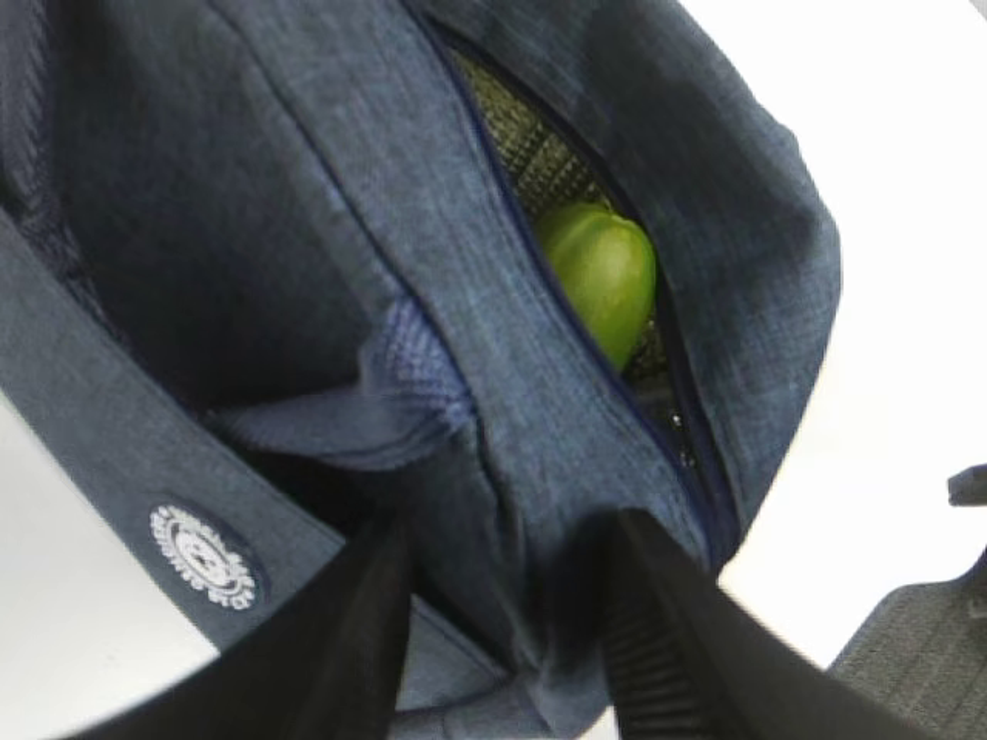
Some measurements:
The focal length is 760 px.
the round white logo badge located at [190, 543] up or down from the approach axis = Down
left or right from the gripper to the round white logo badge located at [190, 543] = Left
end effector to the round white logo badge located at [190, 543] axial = 42 mm
